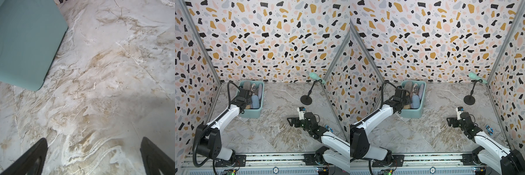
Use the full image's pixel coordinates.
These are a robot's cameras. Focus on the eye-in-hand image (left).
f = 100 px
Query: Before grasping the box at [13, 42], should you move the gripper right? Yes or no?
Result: No
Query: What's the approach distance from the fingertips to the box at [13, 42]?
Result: 18.5cm
